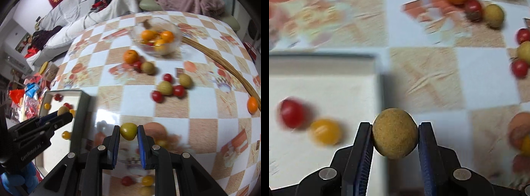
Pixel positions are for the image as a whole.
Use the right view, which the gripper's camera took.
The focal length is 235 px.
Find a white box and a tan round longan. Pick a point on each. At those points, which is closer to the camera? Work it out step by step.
White box: pixel (272, 59), depth ≈ 16.2 cm
Tan round longan: pixel (394, 140), depth ≈ 10.7 cm
Depths: 10.7 < 16.2
Answer: tan round longan
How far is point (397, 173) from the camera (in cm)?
17.4
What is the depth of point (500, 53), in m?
0.236
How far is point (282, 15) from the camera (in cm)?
21.0
